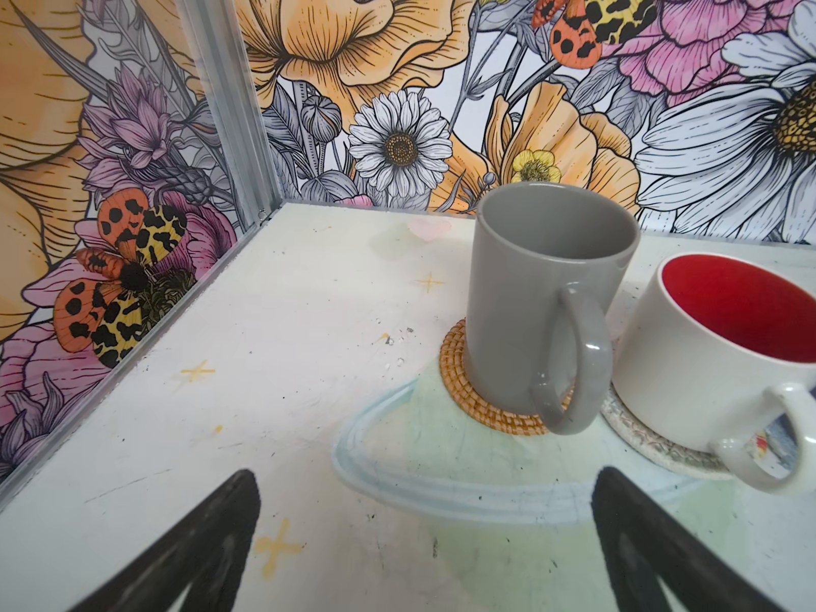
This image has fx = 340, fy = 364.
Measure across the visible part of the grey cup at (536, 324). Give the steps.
True size ≈ 13.2 cm
Opposite edges: (518, 413), (566, 186)
Size in pixels = √((566 - 518)² + (413 - 186)²) = 232 px
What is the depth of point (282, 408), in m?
0.228
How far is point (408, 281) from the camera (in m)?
0.328
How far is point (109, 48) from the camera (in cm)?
27.5
